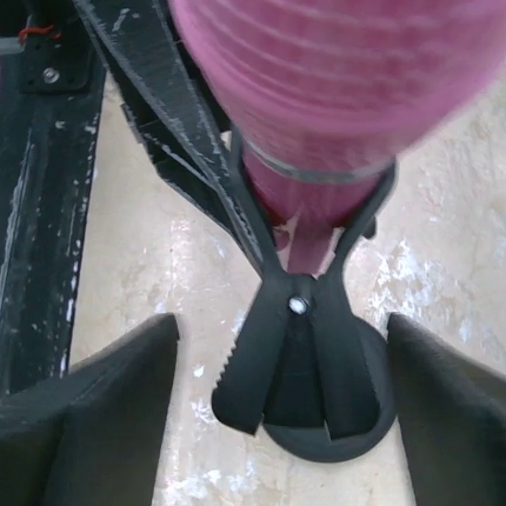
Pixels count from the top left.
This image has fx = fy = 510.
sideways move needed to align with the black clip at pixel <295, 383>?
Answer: 0.4 cm right
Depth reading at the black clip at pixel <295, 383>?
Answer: 12.4 cm
